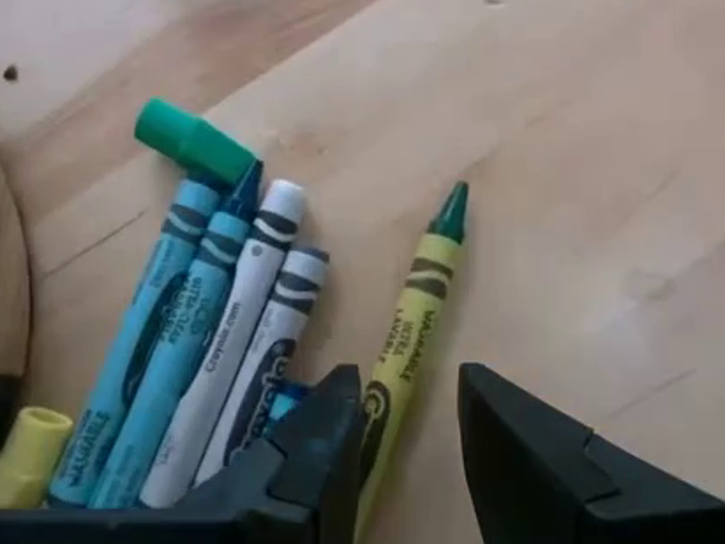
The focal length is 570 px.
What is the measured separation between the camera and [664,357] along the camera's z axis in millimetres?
116

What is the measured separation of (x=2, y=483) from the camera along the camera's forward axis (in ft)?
0.348

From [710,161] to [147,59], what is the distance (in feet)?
0.410

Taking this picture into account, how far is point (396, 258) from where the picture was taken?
0.120m

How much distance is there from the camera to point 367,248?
0.395 ft

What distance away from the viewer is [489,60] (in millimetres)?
128

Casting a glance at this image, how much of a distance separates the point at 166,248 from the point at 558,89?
0.090 m

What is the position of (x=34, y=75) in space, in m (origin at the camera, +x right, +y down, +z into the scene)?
(-0.073, -0.044, 0.128)

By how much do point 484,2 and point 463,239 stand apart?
5.5cm

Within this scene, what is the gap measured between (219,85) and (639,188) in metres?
0.094

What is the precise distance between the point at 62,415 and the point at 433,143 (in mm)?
95

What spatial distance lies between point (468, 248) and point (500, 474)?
5.2 centimetres

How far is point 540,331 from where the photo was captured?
0.117 metres

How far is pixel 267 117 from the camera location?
126mm

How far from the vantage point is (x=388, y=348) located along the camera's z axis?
111 mm

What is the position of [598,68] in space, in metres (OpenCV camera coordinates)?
(0.052, -0.045, 0.127)

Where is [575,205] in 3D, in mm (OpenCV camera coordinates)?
(45, -14, 122)

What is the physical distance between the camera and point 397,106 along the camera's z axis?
126 millimetres
